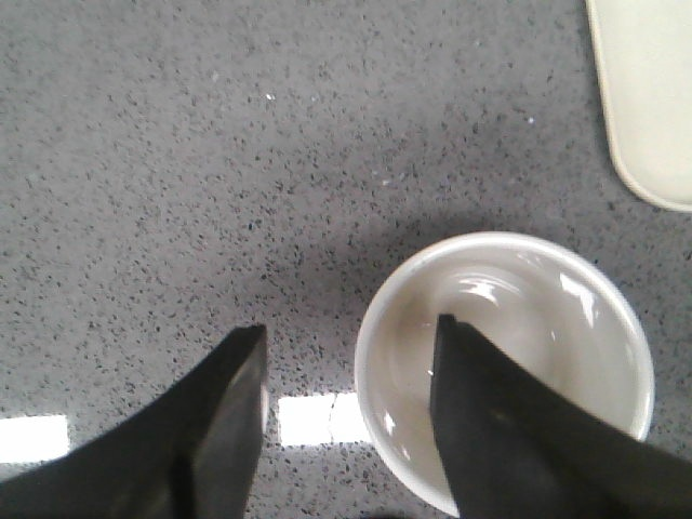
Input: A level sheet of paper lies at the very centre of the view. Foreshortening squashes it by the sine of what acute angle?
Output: about 80°
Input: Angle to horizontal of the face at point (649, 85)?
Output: about 0°
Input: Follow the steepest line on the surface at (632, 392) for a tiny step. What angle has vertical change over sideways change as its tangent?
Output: about 61°
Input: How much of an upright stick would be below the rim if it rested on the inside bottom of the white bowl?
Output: about 8.3 cm
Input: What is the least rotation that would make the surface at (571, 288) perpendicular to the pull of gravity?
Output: about 75°
